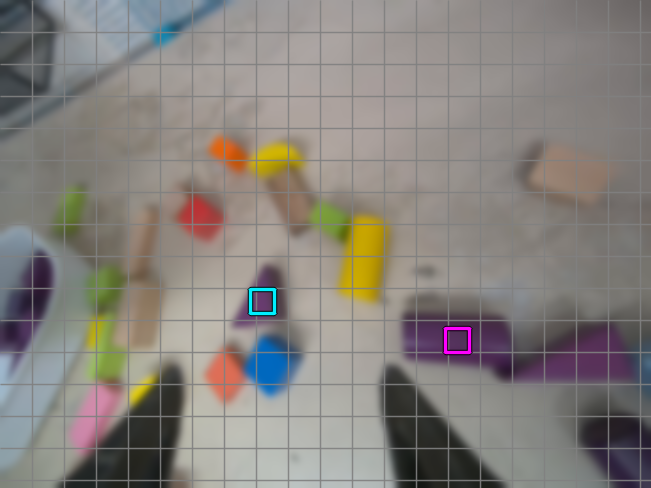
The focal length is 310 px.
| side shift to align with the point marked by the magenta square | right: 4.3 inches |
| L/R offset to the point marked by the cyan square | left: 0.7 inches |
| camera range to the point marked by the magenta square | 7.6 inches |
